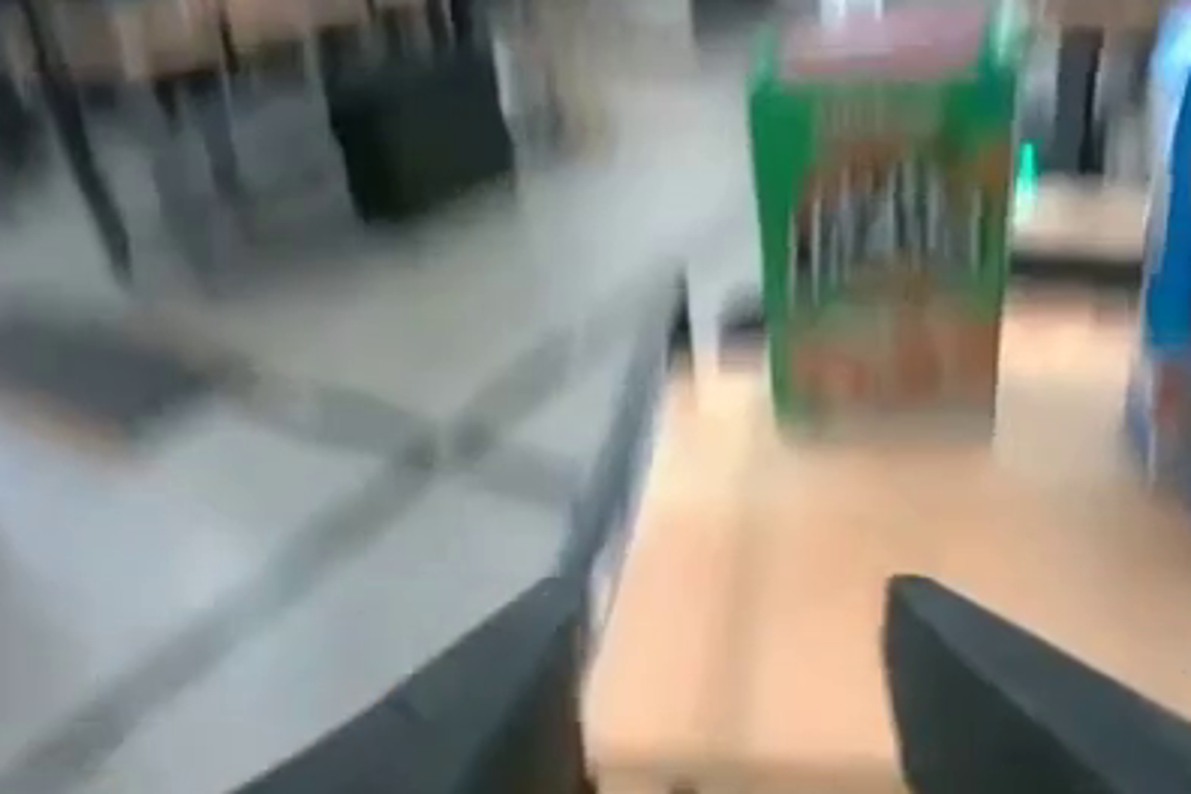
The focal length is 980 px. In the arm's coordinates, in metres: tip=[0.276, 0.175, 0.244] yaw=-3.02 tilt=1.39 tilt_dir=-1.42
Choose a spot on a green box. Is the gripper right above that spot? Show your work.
Green box: pixel (885, 221)
Going straight down, the gripper lands: below the picture
Error right in the picture: about 0.053 m
Error up in the picture: about 0.199 m
Picture right, in the arm's axes = (cos(yaw), sin(yaw)) = (cos(-3.02), sin(-3.02)) = (-0.993, -0.121)
Picture up, in the arm's axes = (-sin(yaw), cos(yaw)) = (0.121, -0.993)
Move = error right * picture right + error up * picture up = 0.053 * (-0.993, -0.121) + 0.199 * (0.121, -0.993) = (-0.029, -0.204) m
New position = tip + move = (0.276, 0.175) + (-0.029, -0.204) = (0.247, -0.029) m
Distance to move = sqrt((-0.029)^2 + (-0.204)^2) = 0.206 m
Lined up (within 0.02 m)? 0.206 >= 0.02, so no
